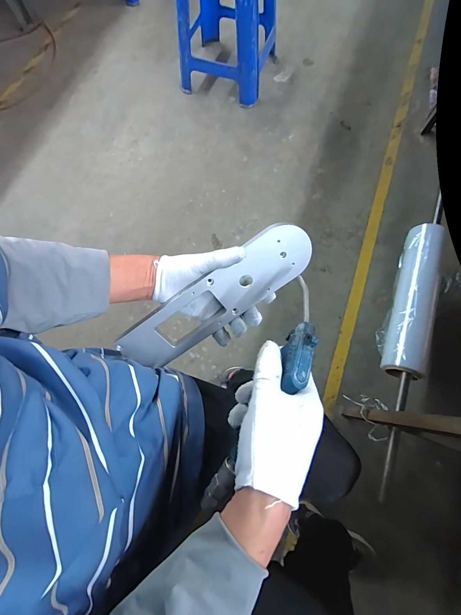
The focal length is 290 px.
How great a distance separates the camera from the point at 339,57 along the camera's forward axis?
3.852 ft

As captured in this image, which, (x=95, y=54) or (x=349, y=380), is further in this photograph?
(x=95, y=54)

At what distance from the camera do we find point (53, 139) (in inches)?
46.71

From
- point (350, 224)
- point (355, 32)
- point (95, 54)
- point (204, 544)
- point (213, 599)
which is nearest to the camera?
point (213, 599)

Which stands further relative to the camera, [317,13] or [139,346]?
[317,13]

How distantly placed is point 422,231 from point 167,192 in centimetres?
86.9

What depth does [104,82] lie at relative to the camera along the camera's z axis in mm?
1282

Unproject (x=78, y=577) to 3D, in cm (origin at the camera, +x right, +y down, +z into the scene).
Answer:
(-13.0, 23.0, 25.1)

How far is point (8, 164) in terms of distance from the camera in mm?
1145

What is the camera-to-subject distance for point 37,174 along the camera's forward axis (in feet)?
3.752

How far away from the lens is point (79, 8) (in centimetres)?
134.2

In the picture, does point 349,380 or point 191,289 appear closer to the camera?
point 191,289

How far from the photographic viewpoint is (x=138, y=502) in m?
0.314

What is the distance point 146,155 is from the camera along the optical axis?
1.174 m

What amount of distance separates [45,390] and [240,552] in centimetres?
22.9

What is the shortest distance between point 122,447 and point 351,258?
0.935m

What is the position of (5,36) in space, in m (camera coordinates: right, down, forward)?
(-0.994, -1.198, 1.303)

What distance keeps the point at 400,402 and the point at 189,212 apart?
0.908 meters

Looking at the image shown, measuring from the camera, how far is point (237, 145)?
1165mm

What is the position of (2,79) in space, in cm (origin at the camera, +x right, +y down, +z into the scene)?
(-103.1, -103.5, 133.5)

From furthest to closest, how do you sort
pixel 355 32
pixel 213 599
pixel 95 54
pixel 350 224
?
pixel 95 54 > pixel 355 32 > pixel 350 224 > pixel 213 599

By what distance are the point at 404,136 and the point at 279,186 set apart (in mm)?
490
